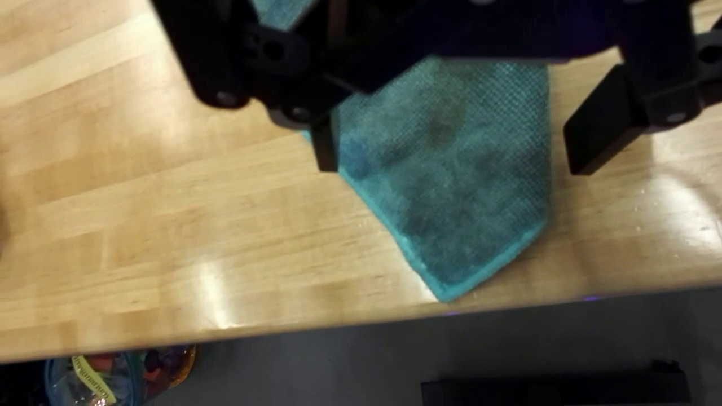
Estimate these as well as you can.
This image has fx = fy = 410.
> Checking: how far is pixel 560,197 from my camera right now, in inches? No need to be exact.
7 in
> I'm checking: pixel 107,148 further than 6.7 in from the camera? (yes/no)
yes
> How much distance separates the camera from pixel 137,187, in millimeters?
247 mm
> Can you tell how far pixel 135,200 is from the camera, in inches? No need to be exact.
10 in
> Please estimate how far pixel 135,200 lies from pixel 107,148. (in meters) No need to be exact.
0.04 m
